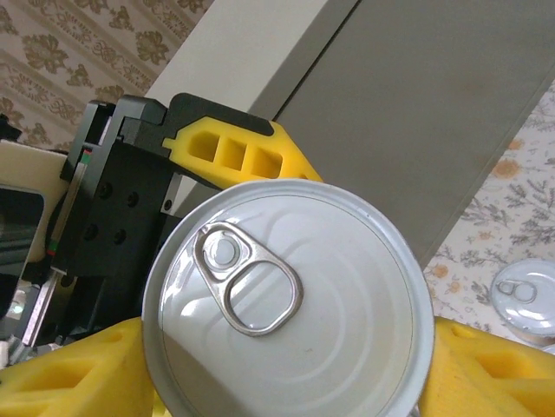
Taking the pale pull-tab lid near (296, 305) as reference, the held lid near (525, 300) appears on the right side in the photo.
versus the pale pull-tab lid near (296, 305), the held lid near (525, 300) in camera depth: farther
